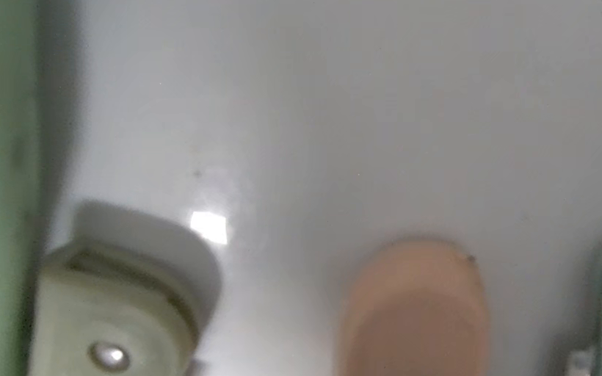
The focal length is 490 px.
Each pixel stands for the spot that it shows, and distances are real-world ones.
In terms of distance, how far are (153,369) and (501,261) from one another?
0.180 ft

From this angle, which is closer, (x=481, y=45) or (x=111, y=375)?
(x=481, y=45)

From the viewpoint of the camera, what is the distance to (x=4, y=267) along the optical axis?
0.07m

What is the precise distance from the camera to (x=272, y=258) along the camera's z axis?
7.6 centimetres

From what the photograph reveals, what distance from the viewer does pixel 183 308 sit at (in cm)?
7.9

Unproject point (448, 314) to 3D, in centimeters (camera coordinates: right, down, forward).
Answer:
(2.1, 1.7, 6.6)

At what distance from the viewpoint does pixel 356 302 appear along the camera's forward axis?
2.83 inches

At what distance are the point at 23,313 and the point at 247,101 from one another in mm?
43

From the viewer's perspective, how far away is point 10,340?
7.9cm

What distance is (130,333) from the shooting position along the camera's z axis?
7.6cm

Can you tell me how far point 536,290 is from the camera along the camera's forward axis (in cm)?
7.1

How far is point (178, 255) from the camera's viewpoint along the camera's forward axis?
7.9 cm

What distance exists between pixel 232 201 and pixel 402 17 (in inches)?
1.31

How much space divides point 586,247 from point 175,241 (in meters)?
0.06

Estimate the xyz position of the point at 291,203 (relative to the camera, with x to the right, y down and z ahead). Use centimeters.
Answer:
(-0.1, 0.2, 7.2)

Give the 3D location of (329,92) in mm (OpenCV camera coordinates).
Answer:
(4, -12, 65)

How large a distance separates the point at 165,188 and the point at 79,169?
1.1 cm

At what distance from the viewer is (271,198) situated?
7.2cm

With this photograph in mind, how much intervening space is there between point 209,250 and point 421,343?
0.110 ft
